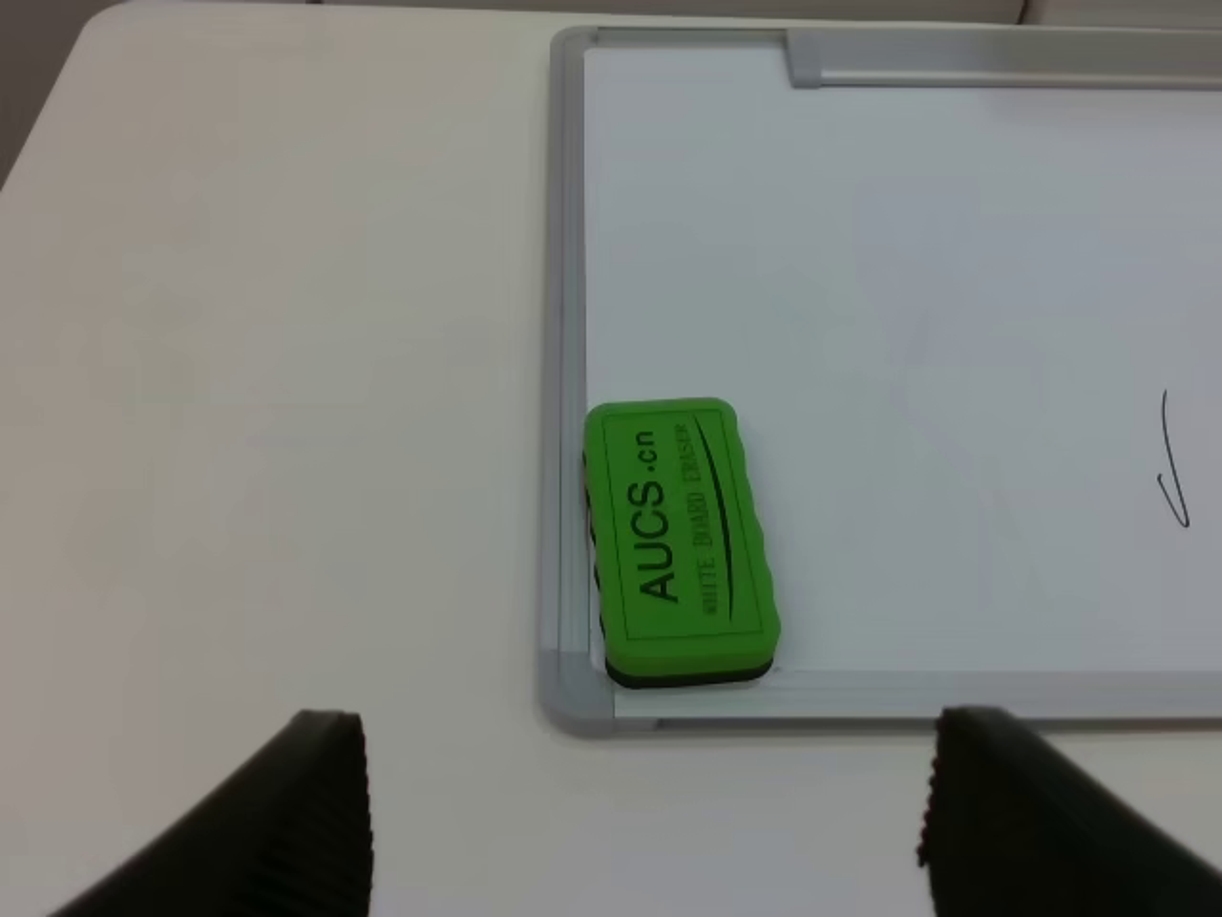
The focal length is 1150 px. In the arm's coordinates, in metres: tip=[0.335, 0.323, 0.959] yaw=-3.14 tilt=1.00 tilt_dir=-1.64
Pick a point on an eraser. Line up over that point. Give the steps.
Eraser: pixel (682, 543)
Where the gripper would land: below the image
Offset right in the image ≈ 0.046 m
Offset up in the image ≈ 0.164 m
Image right, in the arm's axes = (cos(yaw), sin(yaw)) = (cos(-3.14), sin(-3.14)) = (-1.000, -0.002)
Image up, in the arm's axes = (-sin(yaw), cos(yaw)) = (0.002, -1.000)
Move = offset right × image right + offset up × image up = 0.046 × (-1.000, -0.002) + 0.164 × (0.002, -1.000) = (-0.046, -0.164) m
New position = tip + move = (0.335, 0.323) + (-0.046, -0.164) = (0.289, 0.159) m
Length of the move = √((-0.046)² + (-0.164)²) = 0.170 m
Lined up before moving (within 0.02 m)? 0.170 ≥ 0.02, so no
